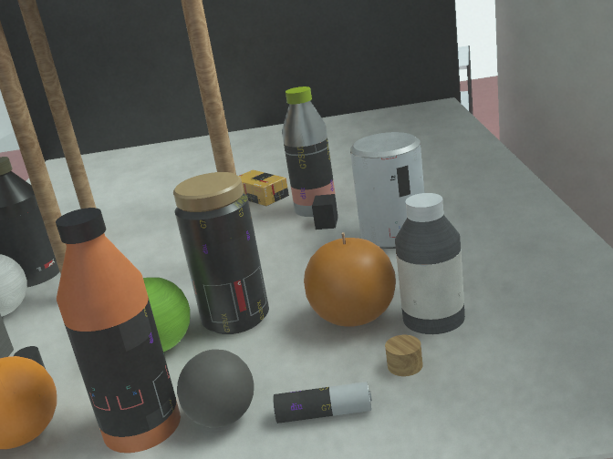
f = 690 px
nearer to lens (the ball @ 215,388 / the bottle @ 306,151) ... ball
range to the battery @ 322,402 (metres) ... 0.497
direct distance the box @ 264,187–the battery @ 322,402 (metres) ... 0.448
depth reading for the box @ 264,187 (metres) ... 0.902
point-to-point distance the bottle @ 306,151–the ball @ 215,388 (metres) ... 0.400
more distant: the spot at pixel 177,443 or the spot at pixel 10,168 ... spot at pixel 10,168
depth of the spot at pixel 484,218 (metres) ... 0.780
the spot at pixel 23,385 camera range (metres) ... 0.506
